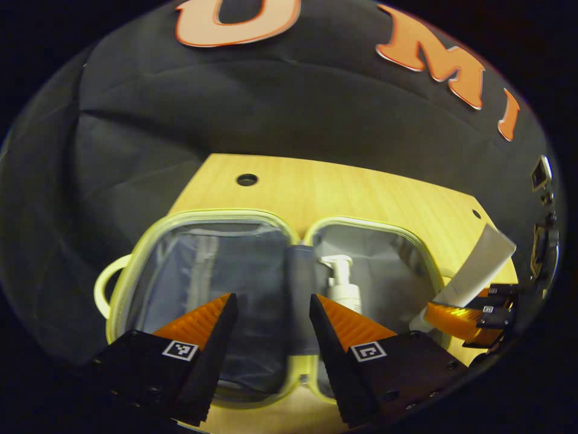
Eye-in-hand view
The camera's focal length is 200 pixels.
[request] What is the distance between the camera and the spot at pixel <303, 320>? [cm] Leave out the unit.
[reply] 18.4
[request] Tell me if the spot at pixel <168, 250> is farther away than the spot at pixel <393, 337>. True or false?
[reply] true
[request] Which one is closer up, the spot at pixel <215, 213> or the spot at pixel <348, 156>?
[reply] spot at pixel <215, 213>
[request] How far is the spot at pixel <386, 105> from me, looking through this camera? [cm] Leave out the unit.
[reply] 35.9
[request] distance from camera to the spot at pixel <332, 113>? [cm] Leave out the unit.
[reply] 40.4
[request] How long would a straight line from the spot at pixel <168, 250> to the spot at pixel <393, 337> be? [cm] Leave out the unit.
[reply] 32.8
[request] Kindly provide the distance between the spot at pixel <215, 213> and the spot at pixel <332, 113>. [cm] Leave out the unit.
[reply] 37.8
